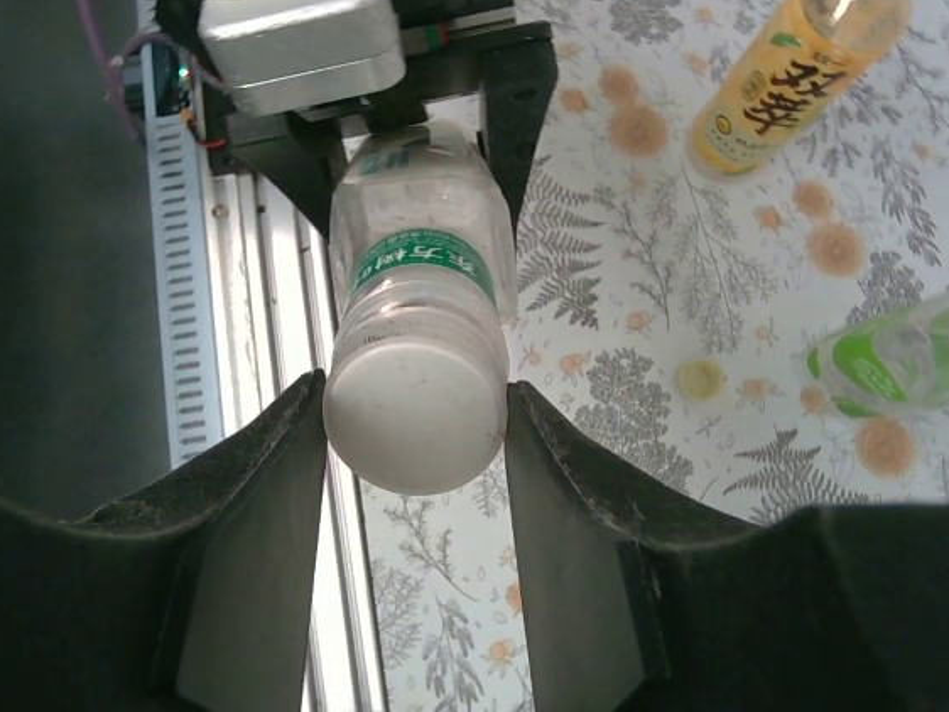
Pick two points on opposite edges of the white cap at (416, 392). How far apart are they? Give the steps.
True size ≈ 4.0 cm
Endpoints: (416, 307), (416, 493)
Size in the image = 493 - 307 = 186 px
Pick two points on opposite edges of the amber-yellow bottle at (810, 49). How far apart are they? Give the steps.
True size ≈ 5.6 cm
Endpoints: (775, 14), (845, 84)
Size in the image = sqrt((845 - 775)^2 + (84 - 14)^2) = 99 px
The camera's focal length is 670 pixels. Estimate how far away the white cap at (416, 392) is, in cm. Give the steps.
Distance from the camera = focal length * true size / size in the image = 670 * 4.0 / 186 = 14.4 cm
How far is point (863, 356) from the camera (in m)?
0.397
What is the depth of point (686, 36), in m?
0.541
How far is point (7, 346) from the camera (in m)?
0.499
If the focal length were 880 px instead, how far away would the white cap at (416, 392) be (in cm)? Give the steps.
Distance from the camera = focal length * true size / size in the image = 880 * 4.0 / 186 = 18.9 cm
